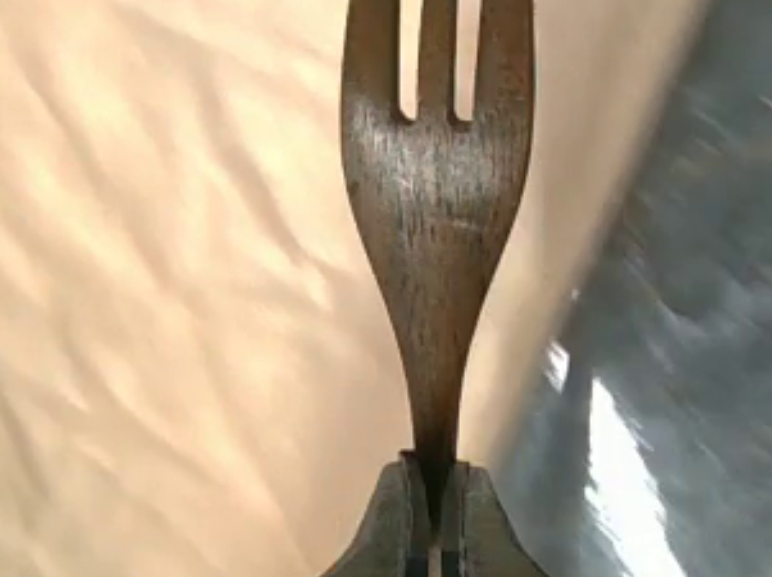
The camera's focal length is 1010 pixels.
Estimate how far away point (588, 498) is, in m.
0.195
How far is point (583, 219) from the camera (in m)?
0.180
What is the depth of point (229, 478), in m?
0.222
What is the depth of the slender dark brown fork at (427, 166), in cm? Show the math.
Physical size ≈ 2.3 cm
Endpoints: (344, 166), (527, 166)
Size in pixels = 527 − 344 = 183 px
Depth = focal length × physical size ÷ size in pixels = 1010 × 2.3 ÷ 183 = 12.7 cm
